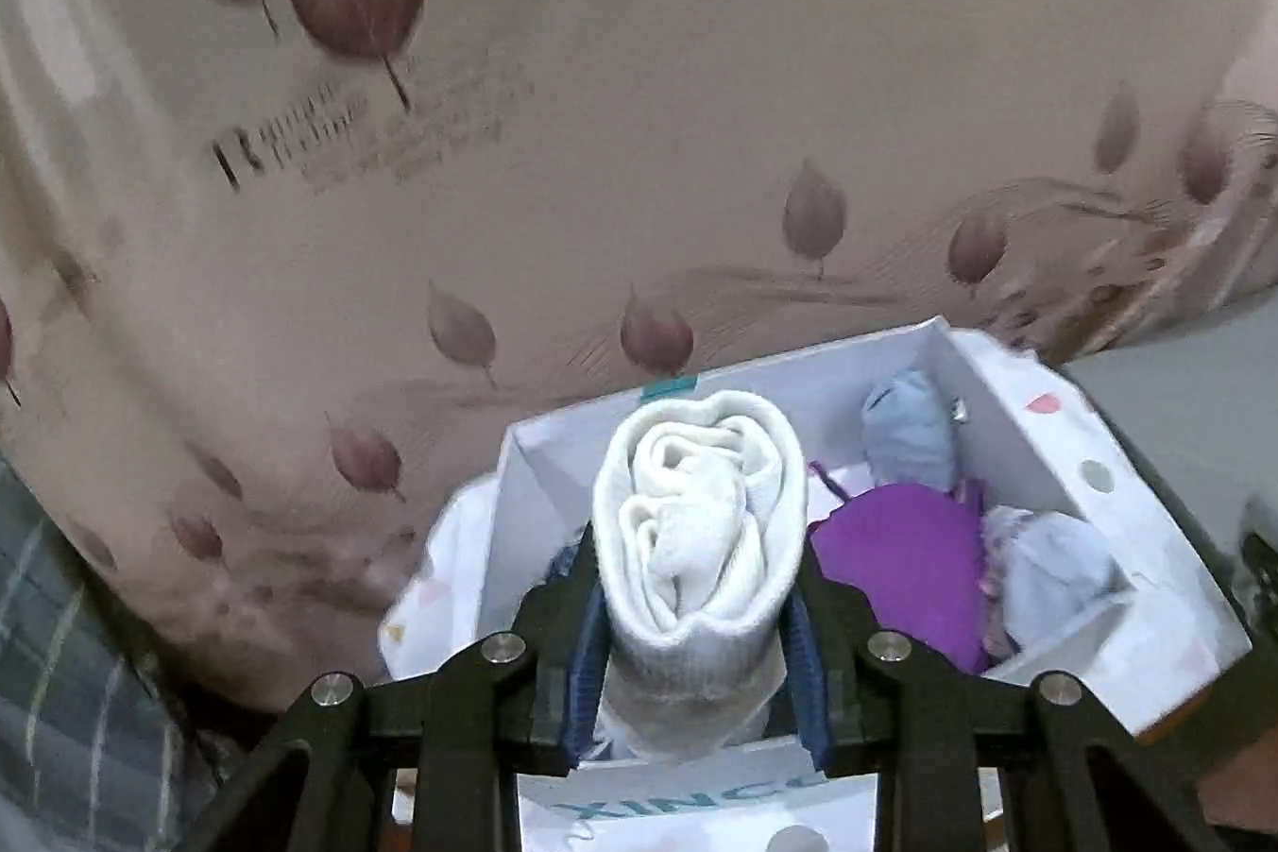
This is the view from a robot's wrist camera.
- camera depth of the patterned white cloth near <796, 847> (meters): 0.228
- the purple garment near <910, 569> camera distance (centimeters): 23.5
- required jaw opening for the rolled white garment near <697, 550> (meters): 0.035
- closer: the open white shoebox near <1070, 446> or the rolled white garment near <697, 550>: rolled white garment
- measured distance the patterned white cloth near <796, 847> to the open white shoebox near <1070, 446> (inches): 13.5
